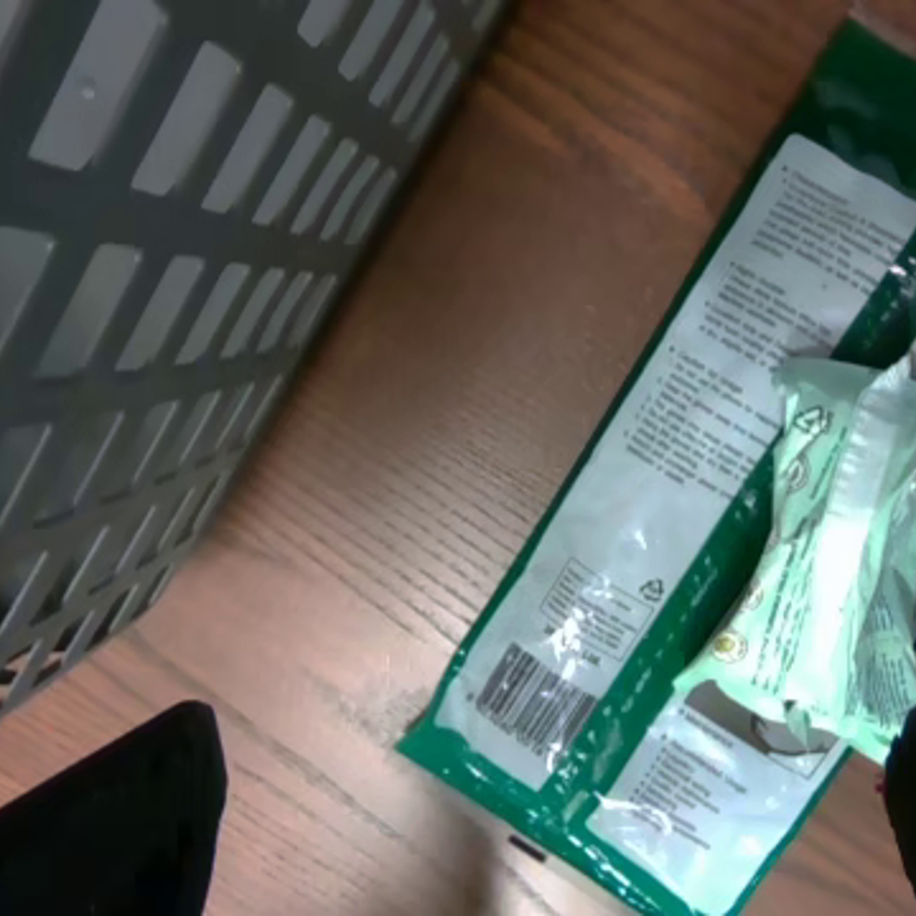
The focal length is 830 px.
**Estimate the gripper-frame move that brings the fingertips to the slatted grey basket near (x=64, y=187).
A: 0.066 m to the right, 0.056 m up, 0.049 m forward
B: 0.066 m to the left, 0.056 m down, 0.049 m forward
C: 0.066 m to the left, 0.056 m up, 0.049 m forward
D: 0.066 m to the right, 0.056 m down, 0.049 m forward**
C

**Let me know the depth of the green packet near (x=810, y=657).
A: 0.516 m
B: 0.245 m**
B

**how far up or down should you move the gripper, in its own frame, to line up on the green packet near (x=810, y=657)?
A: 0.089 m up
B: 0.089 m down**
B

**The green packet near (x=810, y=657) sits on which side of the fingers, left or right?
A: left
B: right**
B

